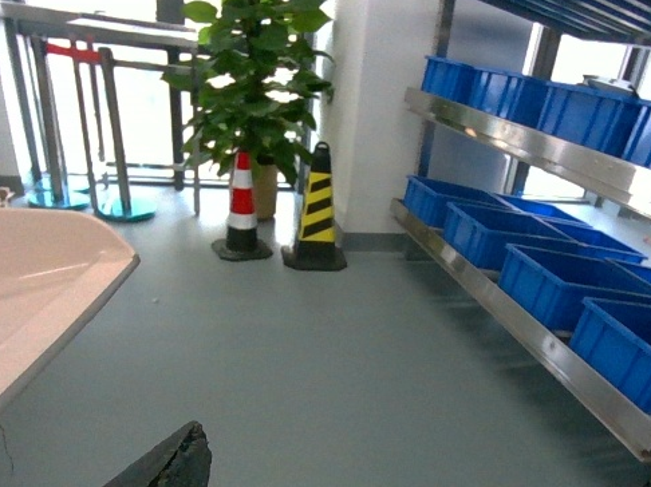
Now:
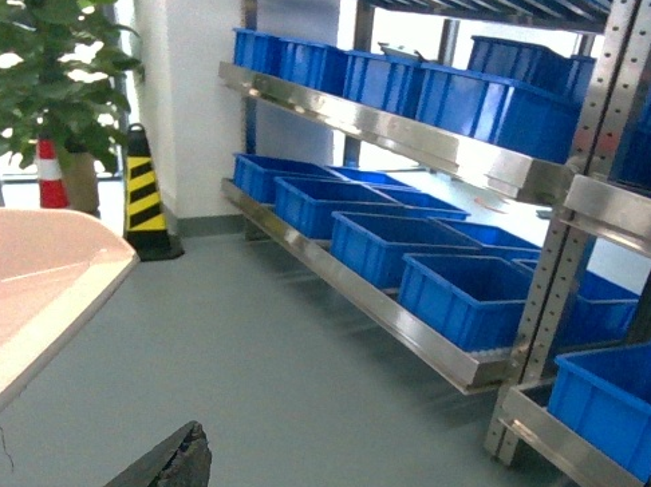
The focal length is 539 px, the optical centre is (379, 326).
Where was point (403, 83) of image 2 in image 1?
[611, 119]
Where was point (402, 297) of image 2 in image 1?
[575, 342]
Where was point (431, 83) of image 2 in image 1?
[647, 121]
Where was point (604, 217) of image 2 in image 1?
out of view
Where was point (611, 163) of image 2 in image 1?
out of view
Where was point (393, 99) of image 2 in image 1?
[596, 135]
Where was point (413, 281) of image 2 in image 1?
[591, 327]
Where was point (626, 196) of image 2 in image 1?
out of view
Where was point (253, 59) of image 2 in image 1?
[442, 86]
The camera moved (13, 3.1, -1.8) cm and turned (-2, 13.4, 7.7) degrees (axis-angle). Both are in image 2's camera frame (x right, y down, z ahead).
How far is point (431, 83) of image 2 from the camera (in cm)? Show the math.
Match in image 1: (647, 121)
Lens distortion: small
With the camera's turn undone = (647, 121) rotated by (2, -13.4, -7.7) degrees = (479, 92)
Parallax in x = 479 - 431 = 48 px
Pixels from centre = 479 - 379 = 100 px
Depth = (focal length * move right - pixels from centre * move ahead) / parallax = (539 * 13 - 100 * (-1.8)) / 48 = (7007 - (-180)) / 48 = 7187 / 48 = 149.7 cm
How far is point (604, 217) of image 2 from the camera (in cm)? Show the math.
Match in image 1: out of view, so can't triangulate
Depth by eye ≈ 112.5 cm
